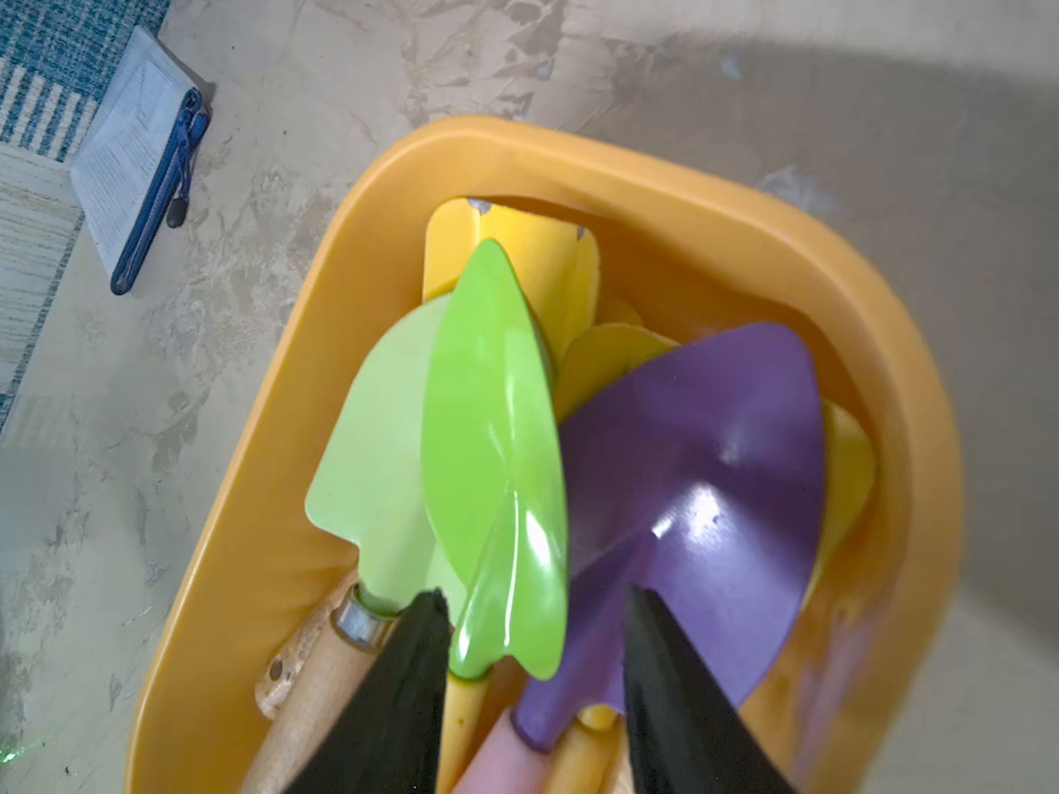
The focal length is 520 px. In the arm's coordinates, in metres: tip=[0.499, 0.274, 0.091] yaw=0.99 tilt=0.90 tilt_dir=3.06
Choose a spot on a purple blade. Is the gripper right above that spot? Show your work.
Purple blade: pixel (696, 450)
Spot straight below the gripper: (576, 608)
Gap right in the picture ~ 0.024 m
Gap up in the picture ~ 0.030 m
Picture right, in the arm's axes = (cos(yaw), sin(yaw)) = (cos(0.99), sin(0.99)) = (0.549, 0.836)
Picture up, in the arm's axes = (-sin(yaw), cos(yaw)) = (-0.836, 0.549)
Move = gap right * picture right + gap up * picture up = 0.024 * (0.549, 0.836) + 0.030 * (-0.836, 0.549) = (-0.012, 0.037) m
Target = tip + move = (0.499, 0.274) + (-0.012, 0.037) = (0.487, 0.311) m
Length of the move = sqrt((-0.012)**2 + 0.037**2) = 0.039 m
Lined up (within 0.02 m)? 0.039 >= 0.02, so no
